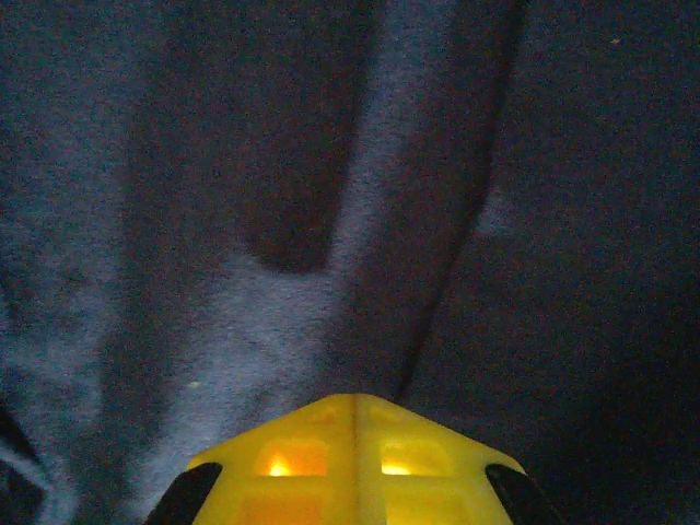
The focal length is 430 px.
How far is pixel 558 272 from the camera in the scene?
0.292 ft

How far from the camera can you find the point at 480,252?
0.091 meters

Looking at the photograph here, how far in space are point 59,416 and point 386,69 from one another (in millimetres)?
134

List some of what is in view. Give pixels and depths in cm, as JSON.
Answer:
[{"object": "cloth", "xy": [273, 306], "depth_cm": 10.4}]

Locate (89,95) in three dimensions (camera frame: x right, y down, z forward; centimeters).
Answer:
(-5.5, -3.6, 9.1)

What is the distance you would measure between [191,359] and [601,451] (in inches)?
4.16

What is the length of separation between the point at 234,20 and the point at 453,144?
1.89 inches

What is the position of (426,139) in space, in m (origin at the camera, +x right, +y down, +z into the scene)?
(0.015, -0.024, 0.083)

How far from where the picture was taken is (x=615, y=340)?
0.303 ft

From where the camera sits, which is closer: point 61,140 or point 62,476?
point 61,140

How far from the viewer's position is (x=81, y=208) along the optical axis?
3.91 inches

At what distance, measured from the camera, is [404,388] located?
0.108 m

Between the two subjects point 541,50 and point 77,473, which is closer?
point 541,50

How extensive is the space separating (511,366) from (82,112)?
11.2 centimetres

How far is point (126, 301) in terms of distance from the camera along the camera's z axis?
0.351 feet

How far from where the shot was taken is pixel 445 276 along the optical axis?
3.74 inches

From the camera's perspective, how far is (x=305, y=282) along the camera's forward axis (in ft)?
0.328
